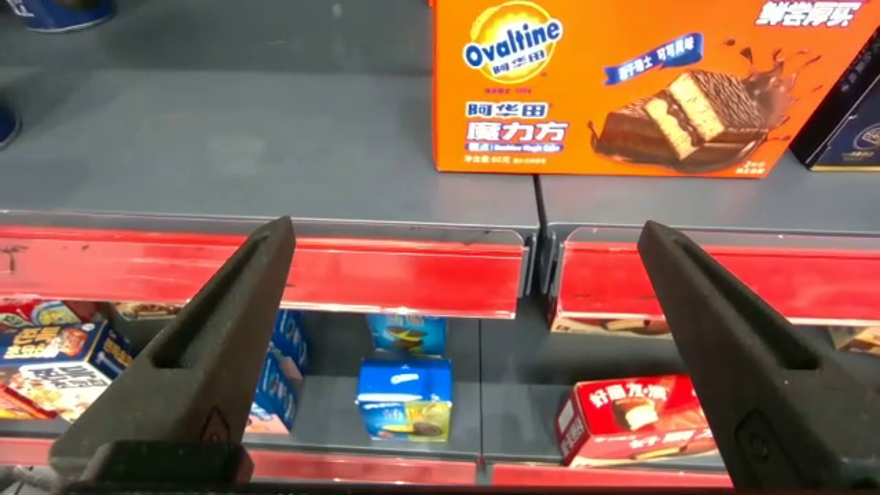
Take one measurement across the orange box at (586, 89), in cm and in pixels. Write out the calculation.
True span ≈ 18.4 cm
Endpoints: (433, 89), (831, 89)
Span in the image = 831 - 433 = 398 px
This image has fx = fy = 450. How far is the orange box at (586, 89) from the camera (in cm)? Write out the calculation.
Depth = focal length × true span / span in the image = 450 × 18.4 / 398 = 20.8 cm
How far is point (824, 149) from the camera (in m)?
0.243
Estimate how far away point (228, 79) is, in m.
0.312
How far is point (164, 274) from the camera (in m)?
0.241
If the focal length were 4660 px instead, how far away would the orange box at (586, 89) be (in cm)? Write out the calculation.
Depth = focal length × true span / span in the image = 4660 × 18.4 / 398 = 215.4 cm
